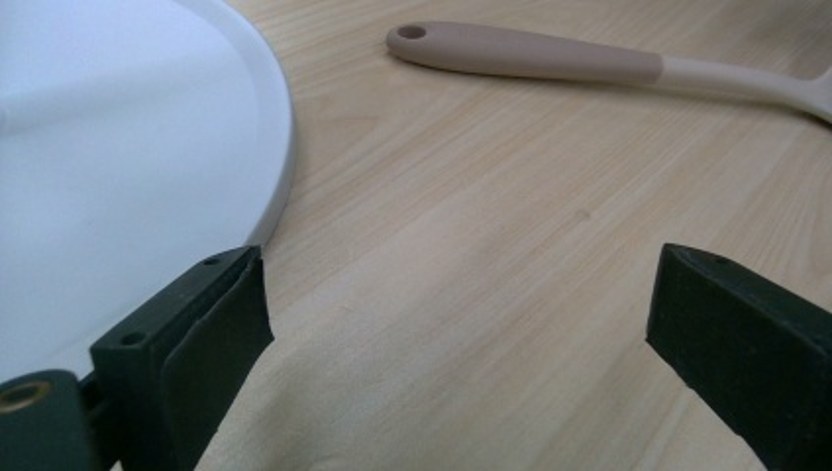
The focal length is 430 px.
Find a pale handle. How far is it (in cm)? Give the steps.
Location: (452, 46)
Opposite edges: (387, 39), (660, 69)
Size in pixels = √((660 - 387)² + (69 - 39)²) = 275 px
Physical size ≈ 13.3 cm
Depth = focal length × physical size / size in pixels = 430 × 13.3 / 275 = 20.8 cm
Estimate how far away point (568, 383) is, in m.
0.134
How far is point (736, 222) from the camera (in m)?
0.179
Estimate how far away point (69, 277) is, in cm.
12.0
